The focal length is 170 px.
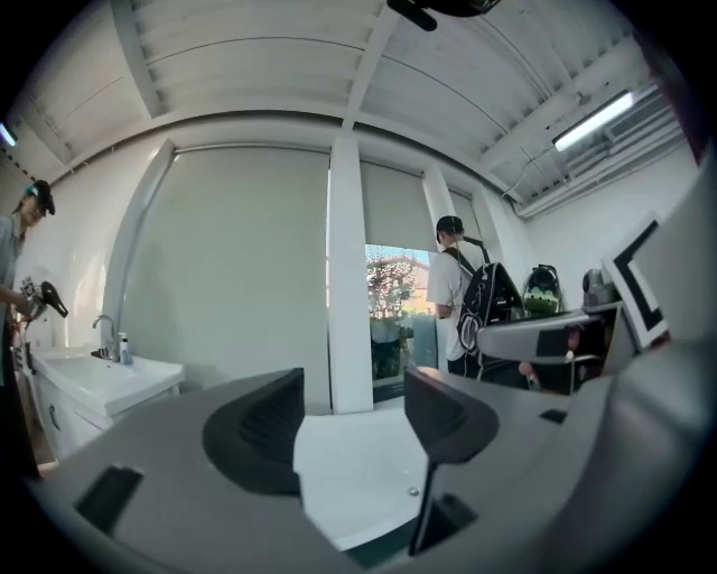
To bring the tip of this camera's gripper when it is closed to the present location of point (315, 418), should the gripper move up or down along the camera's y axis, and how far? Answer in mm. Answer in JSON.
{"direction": "down", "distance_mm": 611}

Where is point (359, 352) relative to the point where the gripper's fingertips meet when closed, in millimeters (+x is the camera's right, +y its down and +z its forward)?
(-16, 306, 769)

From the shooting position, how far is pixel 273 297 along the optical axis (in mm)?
927

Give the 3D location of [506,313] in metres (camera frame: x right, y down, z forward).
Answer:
(0.696, 0.127, 0.646)

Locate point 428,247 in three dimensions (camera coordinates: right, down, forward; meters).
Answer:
(0.593, -0.346, 1.386)

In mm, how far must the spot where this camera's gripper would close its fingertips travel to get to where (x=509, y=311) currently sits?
884

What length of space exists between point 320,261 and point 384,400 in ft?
3.601

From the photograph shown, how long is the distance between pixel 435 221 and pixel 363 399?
154.6 cm

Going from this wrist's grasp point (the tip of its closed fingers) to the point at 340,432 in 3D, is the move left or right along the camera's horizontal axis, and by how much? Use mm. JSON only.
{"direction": "left", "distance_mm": 104}

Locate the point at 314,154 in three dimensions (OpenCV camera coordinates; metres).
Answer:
(-0.404, -1.159, 1.214)

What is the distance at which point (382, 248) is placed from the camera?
1243 mm

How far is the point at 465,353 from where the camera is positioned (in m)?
0.713

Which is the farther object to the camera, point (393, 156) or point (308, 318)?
point (393, 156)

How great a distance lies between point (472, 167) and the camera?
1.508m

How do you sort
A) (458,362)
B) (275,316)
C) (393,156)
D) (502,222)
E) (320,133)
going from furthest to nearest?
(502,222)
(393,156)
(320,133)
(275,316)
(458,362)

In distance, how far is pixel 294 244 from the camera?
1.024 meters

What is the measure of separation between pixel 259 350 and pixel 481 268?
1241 millimetres

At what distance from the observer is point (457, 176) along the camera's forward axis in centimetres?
157.6

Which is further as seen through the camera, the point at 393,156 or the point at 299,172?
the point at 393,156

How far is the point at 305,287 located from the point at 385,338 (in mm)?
698

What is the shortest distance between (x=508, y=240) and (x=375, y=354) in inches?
81.74

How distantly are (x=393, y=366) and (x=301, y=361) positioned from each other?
706 millimetres

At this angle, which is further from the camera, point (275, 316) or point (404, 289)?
point (404, 289)

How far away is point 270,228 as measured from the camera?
99.3cm

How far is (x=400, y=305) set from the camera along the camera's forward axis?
125.4cm

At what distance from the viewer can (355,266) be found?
38.23 inches

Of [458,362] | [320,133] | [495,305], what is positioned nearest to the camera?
[495,305]
